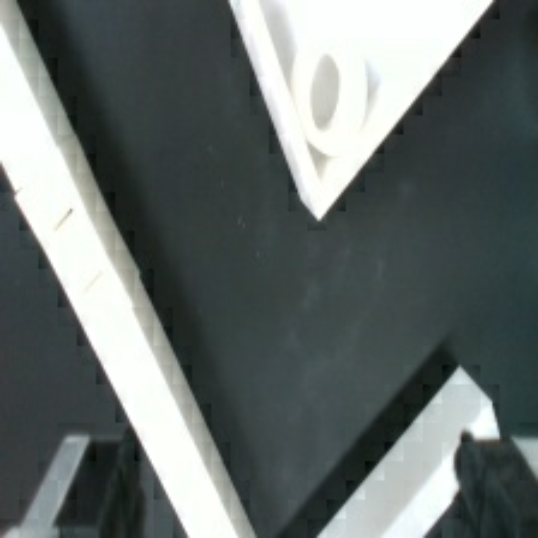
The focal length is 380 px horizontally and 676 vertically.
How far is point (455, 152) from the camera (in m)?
0.233
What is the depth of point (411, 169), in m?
0.228
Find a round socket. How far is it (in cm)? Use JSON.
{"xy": [325, 97], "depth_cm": 20.2}
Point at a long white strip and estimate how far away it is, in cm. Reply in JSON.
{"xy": [97, 265], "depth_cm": 16.9}
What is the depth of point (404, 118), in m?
0.222
